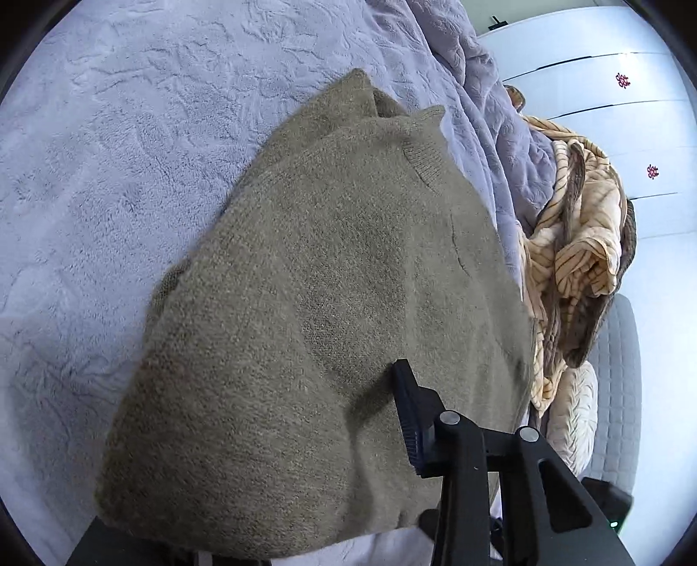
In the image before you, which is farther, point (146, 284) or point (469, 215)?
point (469, 215)

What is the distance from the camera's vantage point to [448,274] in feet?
0.533

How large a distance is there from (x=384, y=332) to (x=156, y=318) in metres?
0.089

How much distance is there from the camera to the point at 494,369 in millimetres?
218

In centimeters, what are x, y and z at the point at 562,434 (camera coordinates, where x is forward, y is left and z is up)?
(40.8, -48.0, -31.3)

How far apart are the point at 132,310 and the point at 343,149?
104 millimetres

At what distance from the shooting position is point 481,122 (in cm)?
29.8

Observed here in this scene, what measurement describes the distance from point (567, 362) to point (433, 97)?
0.515 metres

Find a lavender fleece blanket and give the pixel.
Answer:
(109, 153)

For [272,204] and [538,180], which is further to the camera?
[538,180]

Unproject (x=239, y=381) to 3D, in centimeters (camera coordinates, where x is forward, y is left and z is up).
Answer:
(7.2, 3.3, -2.5)

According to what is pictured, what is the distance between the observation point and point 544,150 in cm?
40.1

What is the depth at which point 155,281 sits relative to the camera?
68 millimetres

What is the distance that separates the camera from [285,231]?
0.298 feet

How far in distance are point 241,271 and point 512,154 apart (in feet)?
1.578

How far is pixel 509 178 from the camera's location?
0.378 metres

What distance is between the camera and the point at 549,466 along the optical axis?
52mm

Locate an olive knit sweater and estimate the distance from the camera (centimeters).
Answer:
[349,314], 10.5 centimeters

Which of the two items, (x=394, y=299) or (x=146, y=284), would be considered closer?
(x=146, y=284)
